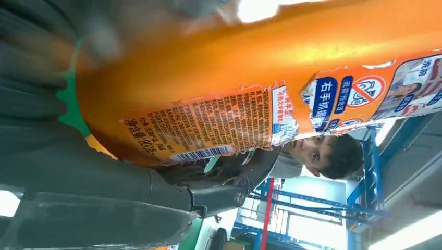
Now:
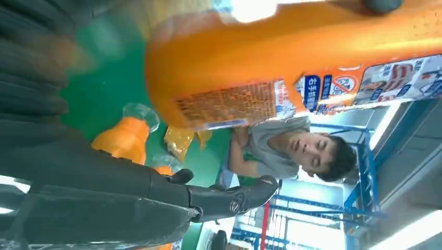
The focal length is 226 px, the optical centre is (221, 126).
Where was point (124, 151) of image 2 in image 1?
hidden
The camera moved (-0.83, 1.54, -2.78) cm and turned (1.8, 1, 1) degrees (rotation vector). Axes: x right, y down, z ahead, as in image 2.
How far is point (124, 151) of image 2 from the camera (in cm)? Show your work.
Same point in image 1: hidden, so can't triangulate
Depth ≈ 30.4 cm
